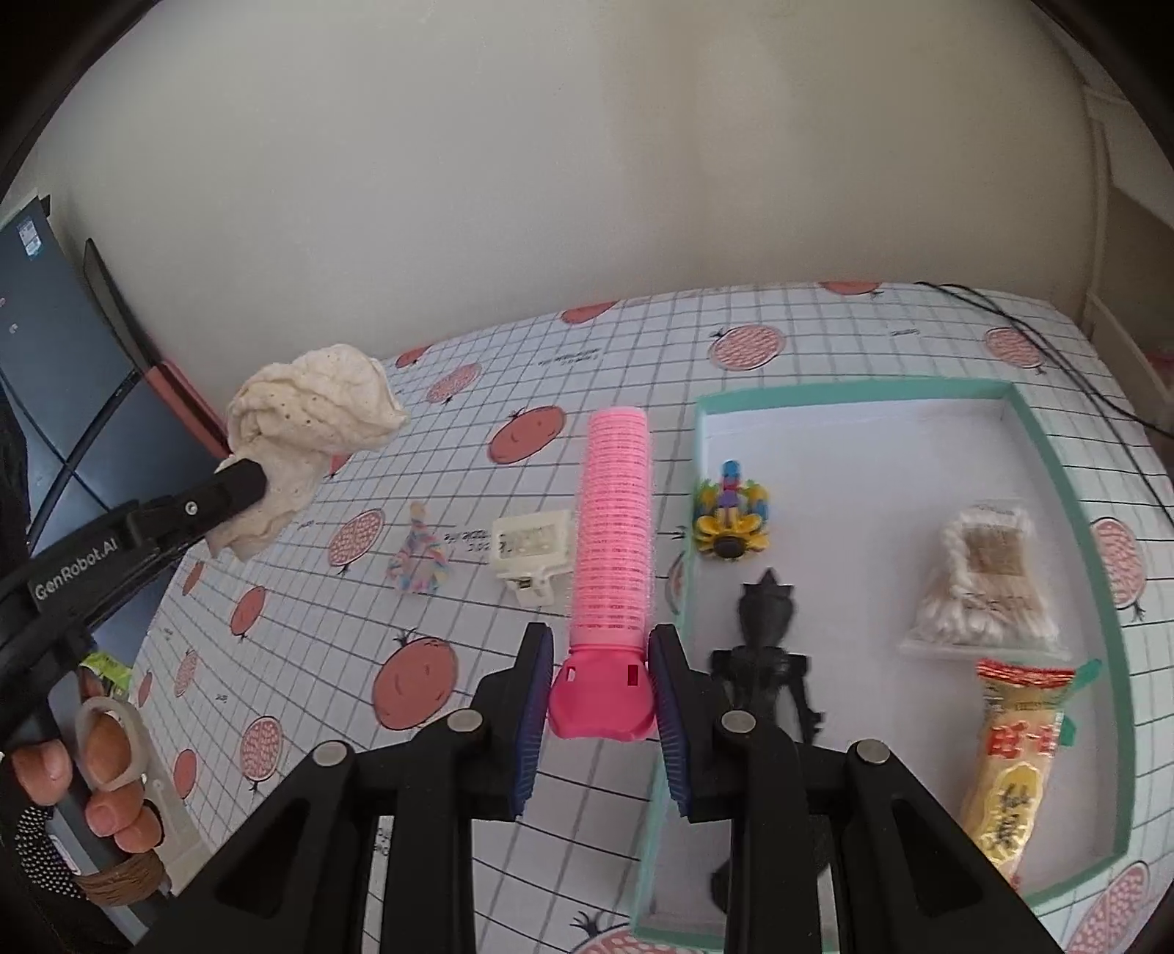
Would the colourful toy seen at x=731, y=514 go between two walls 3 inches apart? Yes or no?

Yes

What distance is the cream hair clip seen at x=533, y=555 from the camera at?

~24.7 centimetres

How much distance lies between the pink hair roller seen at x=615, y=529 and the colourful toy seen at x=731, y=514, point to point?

~9.0 centimetres

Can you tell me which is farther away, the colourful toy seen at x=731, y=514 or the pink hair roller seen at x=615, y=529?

The colourful toy

